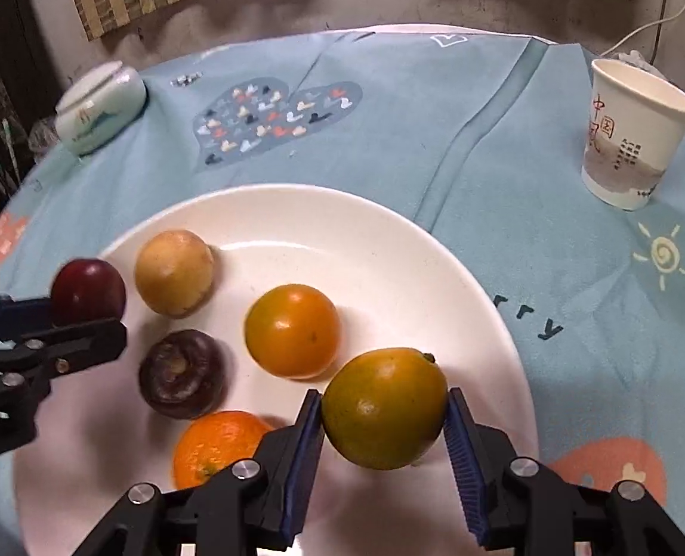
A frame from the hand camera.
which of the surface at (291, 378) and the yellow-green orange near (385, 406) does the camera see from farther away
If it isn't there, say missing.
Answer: the surface at (291, 378)
